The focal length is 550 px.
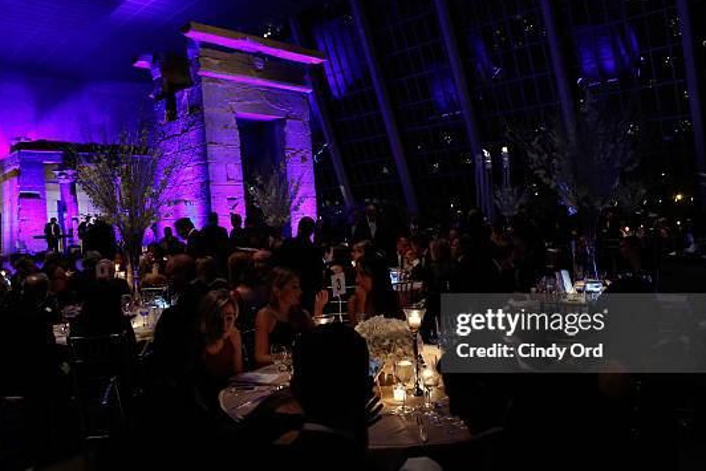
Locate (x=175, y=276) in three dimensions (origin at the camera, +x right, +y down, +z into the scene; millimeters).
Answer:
(-1570, 366, 4957)

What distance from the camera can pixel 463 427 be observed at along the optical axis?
2.22 meters

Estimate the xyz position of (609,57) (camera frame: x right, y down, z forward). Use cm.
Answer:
(861, -596, 1844)

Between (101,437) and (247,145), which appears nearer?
(101,437)

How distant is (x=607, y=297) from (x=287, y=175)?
736 cm

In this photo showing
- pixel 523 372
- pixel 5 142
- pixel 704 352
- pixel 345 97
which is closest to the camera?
pixel 523 372

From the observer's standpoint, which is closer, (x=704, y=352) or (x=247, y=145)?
(x=704, y=352)

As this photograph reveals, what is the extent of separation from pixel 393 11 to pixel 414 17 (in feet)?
3.04

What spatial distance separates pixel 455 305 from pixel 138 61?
776cm

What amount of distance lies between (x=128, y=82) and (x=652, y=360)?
2491cm

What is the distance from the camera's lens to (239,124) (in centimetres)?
1040

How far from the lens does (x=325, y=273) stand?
24.0ft

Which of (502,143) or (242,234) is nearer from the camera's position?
(242,234)

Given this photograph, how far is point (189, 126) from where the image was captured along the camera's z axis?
8.81 m

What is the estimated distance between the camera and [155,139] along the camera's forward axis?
718 cm

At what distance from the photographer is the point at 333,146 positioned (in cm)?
2534

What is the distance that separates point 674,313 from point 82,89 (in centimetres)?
2380

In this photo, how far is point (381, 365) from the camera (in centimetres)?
258

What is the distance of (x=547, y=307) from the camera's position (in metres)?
4.14

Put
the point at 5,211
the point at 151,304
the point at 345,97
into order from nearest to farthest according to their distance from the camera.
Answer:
the point at 151,304, the point at 5,211, the point at 345,97

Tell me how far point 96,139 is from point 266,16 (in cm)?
861

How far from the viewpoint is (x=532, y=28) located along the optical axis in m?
19.3

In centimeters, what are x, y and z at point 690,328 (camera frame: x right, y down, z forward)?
(274, 75, 441)
